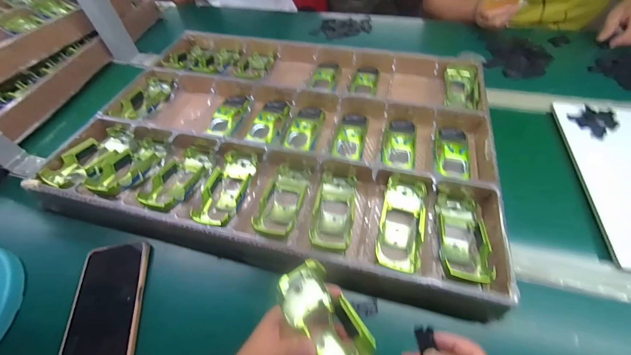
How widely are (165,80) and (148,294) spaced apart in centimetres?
41.5

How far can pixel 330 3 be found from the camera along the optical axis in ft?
5.502

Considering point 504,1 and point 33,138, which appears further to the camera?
point 504,1

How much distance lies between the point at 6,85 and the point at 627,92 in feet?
4.040

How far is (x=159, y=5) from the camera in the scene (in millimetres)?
788

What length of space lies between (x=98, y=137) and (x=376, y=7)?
60.60 inches

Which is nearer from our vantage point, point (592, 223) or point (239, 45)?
point (592, 223)

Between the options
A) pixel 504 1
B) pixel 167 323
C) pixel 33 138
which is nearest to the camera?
pixel 167 323

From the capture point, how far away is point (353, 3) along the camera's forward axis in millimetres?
1572

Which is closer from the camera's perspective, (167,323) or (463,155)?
(167,323)

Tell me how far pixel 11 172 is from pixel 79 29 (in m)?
0.383

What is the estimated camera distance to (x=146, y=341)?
0.324 metres

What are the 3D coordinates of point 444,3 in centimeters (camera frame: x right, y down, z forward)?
(39.0, -52.7, 84.3)

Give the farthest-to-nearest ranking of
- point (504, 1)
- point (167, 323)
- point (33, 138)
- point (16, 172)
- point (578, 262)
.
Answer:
point (504, 1)
point (33, 138)
point (16, 172)
point (578, 262)
point (167, 323)

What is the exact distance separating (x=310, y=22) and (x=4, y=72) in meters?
0.832

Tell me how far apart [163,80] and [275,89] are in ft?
0.780

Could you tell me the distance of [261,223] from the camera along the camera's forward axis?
372mm

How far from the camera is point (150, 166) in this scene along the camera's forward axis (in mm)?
439

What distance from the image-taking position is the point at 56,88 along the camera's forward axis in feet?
1.862

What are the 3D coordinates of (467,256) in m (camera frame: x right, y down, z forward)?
(0.187, 0.097, 0.343)

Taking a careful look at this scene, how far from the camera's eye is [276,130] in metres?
0.482

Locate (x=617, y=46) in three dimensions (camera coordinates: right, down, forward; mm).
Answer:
(682, -297, 629)

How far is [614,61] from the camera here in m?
0.595
